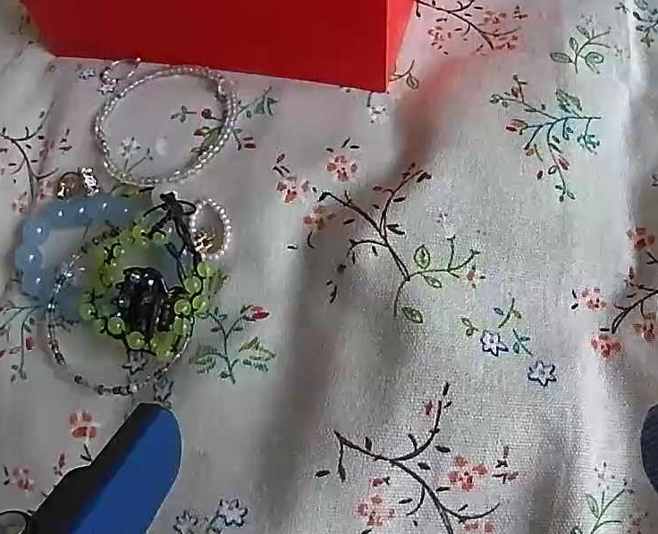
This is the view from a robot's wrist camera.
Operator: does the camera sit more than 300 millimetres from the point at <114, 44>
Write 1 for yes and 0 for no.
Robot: 0
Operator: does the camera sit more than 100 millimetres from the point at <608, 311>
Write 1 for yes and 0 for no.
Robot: 1
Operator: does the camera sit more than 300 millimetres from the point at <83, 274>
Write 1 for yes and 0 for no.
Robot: 0
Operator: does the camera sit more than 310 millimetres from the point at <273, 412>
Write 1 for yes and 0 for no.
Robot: 0
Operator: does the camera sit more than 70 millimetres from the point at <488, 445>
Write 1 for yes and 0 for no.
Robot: 1
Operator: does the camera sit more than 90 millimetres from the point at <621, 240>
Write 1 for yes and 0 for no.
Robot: 1
